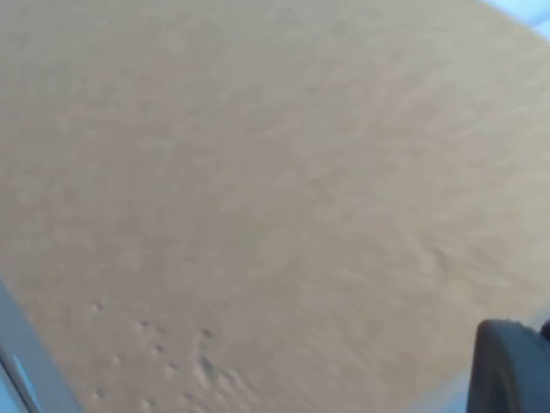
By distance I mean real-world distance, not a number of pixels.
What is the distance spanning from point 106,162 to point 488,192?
0.146 m

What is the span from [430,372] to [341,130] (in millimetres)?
110

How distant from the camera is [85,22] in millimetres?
325

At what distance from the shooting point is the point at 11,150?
27.1 cm

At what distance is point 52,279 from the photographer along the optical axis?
0.766ft

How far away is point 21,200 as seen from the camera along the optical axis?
25.5 centimetres

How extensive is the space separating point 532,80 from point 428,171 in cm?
7.9

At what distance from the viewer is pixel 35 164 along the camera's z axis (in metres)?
0.267

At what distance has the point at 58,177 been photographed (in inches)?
10.37

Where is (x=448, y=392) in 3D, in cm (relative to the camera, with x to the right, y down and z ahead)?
(5.5, 5.9, 22.6)

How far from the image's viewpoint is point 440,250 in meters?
0.255

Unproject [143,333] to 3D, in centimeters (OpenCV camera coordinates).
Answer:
(-4.1, 4.0, 22.2)

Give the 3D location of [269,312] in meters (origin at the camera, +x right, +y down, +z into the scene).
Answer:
(-0.002, 0.035, 0.231)

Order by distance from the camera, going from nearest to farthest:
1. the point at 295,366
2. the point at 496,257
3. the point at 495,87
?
the point at 295,366
the point at 496,257
the point at 495,87

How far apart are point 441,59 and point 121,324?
19.1 centimetres

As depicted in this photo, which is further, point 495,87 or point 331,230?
point 495,87

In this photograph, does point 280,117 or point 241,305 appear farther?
point 280,117

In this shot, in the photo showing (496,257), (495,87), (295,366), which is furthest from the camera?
(495,87)

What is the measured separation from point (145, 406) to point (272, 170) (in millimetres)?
105

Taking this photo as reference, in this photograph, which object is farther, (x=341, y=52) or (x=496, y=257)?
(x=341, y=52)

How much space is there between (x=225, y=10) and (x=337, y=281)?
161 mm

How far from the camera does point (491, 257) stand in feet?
0.836

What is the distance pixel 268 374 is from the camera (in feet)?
0.711
